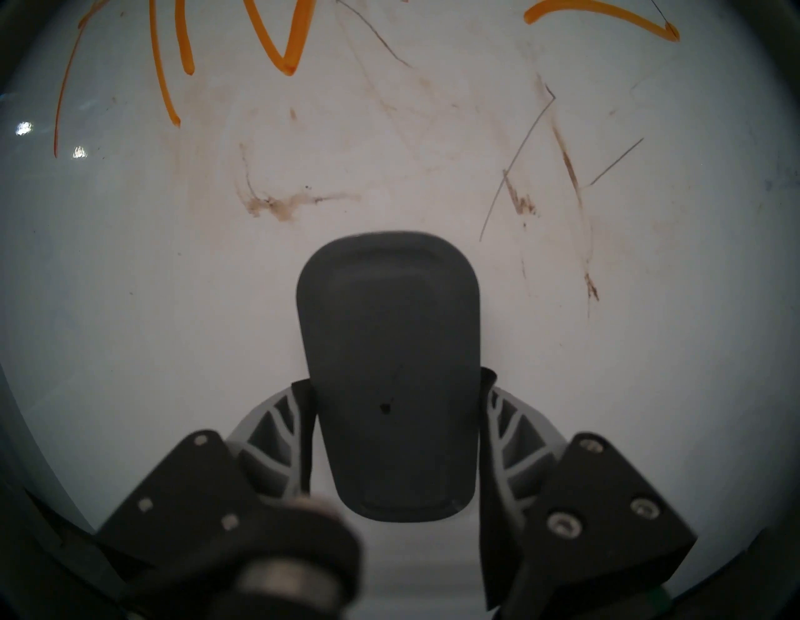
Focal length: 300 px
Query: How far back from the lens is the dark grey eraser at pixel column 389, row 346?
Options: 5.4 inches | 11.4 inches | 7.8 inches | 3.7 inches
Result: 3.7 inches
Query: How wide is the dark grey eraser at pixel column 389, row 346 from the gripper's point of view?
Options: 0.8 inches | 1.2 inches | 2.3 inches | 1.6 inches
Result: 2.3 inches
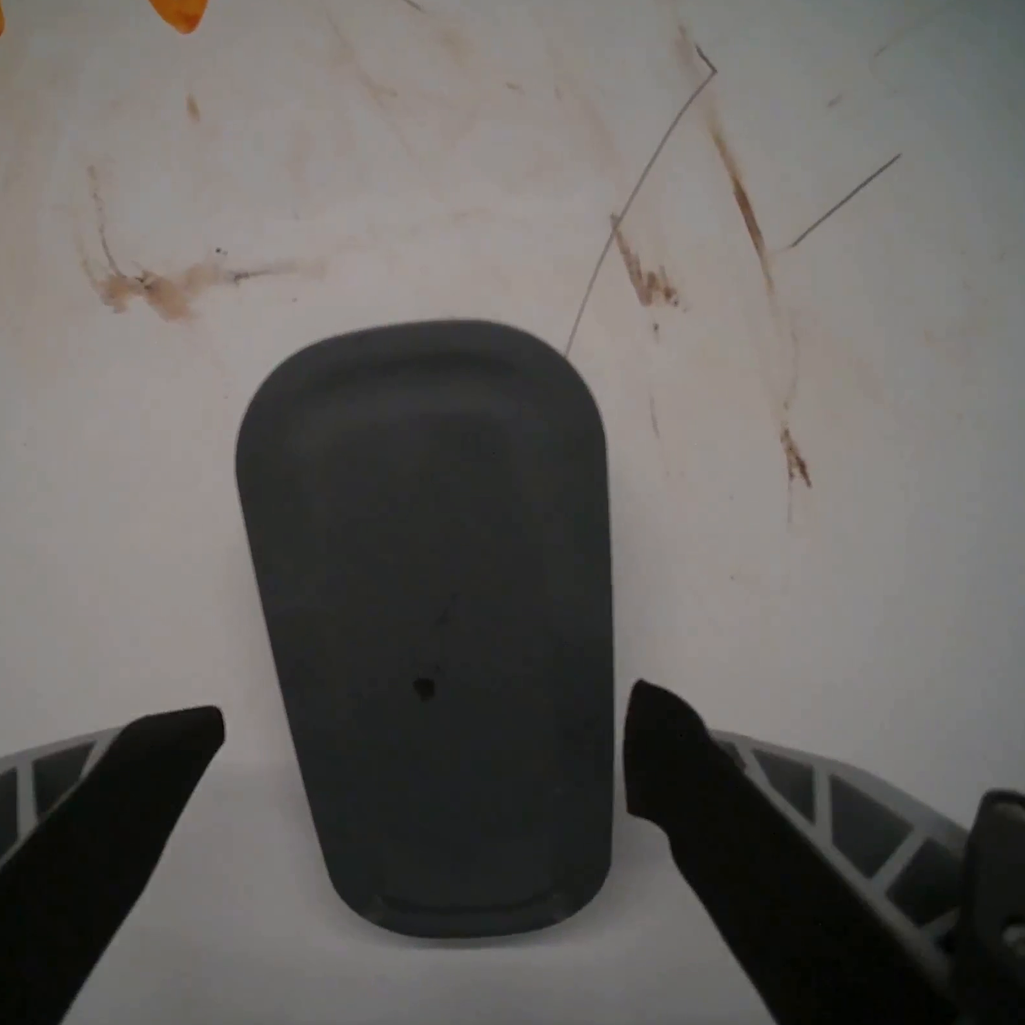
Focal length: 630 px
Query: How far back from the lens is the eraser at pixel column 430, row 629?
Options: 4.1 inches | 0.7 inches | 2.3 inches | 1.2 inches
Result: 4.1 inches
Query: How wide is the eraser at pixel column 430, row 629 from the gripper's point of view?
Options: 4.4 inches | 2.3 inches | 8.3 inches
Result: 2.3 inches
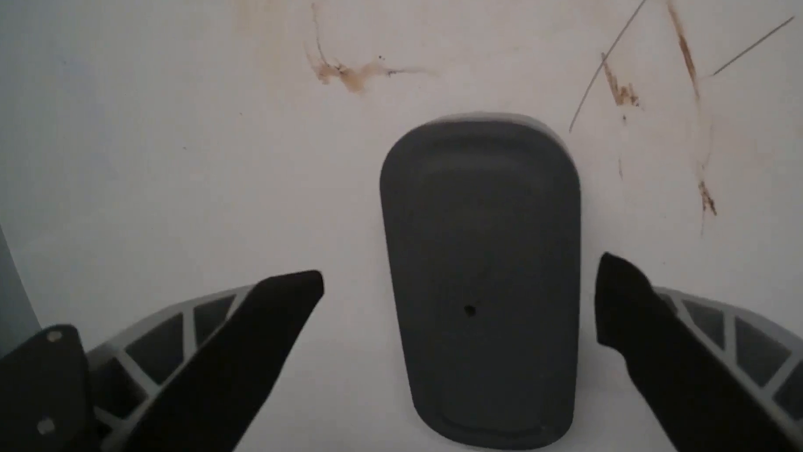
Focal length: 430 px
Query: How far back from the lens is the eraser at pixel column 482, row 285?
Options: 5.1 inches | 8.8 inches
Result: 5.1 inches
